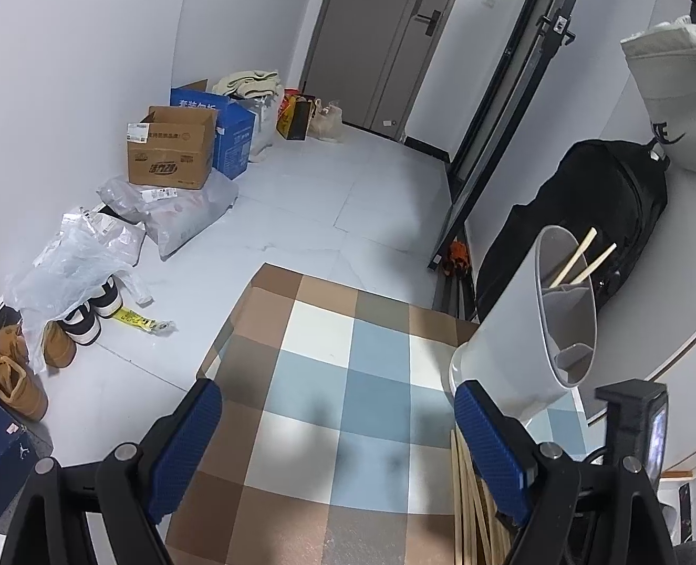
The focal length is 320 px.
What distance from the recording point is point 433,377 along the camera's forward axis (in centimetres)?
30.7

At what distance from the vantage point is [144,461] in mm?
60

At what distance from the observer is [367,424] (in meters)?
0.25

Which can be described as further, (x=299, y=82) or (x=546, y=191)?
(x=299, y=82)

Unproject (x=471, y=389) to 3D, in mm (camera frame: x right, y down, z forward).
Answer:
(42, 35, 99)

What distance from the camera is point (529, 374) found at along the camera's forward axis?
0.703 feet

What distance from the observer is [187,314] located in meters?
0.74

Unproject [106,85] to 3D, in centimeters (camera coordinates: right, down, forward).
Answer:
(-66.7, -57.2, 58.9)

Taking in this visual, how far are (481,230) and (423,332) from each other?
1000 mm

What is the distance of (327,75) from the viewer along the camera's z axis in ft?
6.71

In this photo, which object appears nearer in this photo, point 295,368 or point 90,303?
point 295,368

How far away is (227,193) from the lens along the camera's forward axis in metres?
1.03

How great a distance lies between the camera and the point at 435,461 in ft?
0.79

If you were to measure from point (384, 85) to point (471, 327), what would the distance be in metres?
2.22

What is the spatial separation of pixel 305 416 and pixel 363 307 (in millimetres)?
143

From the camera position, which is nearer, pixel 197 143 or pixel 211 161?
pixel 197 143

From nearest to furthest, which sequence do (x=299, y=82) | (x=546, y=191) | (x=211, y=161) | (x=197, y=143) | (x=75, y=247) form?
(x=546, y=191), (x=75, y=247), (x=197, y=143), (x=211, y=161), (x=299, y=82)

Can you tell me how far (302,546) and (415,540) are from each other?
8.7cm

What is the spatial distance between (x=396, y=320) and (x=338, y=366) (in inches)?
3.82

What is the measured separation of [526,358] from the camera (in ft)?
0.70

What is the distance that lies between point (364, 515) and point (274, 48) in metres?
2.19

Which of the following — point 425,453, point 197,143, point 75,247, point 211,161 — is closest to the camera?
point 425,453

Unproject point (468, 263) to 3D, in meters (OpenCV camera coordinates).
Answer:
(0.452, -0.075, 1.156)
